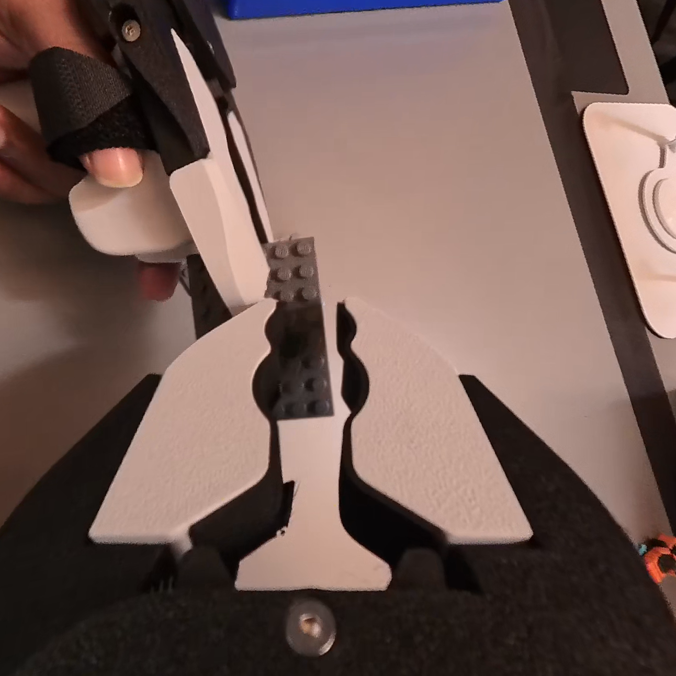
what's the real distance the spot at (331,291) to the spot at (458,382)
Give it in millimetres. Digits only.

178

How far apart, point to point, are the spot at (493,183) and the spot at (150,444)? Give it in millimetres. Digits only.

337

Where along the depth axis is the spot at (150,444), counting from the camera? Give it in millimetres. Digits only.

76

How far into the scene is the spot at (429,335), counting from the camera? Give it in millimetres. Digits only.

291

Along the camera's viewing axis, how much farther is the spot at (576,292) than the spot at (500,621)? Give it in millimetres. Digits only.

306

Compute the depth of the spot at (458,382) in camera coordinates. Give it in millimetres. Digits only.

95

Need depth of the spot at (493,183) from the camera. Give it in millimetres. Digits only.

339

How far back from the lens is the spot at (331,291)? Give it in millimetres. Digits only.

265

